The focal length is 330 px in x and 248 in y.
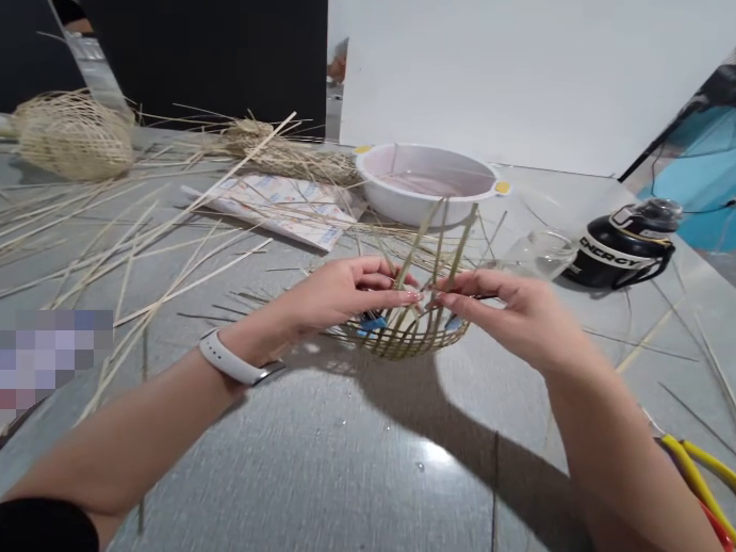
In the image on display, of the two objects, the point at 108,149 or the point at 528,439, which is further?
the point at 108,149

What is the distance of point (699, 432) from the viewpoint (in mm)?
397

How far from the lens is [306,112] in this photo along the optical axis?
2.405ft

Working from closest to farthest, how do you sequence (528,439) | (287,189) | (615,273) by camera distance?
(528,439), (615,273), (287,189)

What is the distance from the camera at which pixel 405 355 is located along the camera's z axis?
0.337 meters

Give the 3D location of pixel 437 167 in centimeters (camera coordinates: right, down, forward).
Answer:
(14.7, -30.3, 67.6)

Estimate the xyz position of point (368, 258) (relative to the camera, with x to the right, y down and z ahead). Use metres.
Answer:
(0.001, -0.021, 0.301)

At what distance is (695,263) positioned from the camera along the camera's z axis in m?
0.655

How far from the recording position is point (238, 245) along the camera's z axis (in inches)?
21.02

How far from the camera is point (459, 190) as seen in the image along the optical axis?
2.299 ft

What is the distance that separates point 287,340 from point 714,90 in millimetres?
2242

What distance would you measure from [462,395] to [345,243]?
333mm

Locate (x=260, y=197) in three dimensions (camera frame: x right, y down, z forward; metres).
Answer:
(-0.205, -0.198, 0.630)

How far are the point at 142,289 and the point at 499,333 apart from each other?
442mm

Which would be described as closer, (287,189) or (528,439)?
(528,439)

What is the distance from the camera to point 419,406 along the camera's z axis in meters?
0.372

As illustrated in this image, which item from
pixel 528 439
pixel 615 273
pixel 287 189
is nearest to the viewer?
pixel 528 439

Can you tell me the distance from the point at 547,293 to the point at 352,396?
0.251 metres

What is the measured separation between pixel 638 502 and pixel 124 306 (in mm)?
542

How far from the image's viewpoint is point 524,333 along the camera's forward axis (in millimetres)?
231

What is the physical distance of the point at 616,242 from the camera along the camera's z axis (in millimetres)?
478

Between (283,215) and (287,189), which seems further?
(287,189)

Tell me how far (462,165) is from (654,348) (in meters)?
0.509
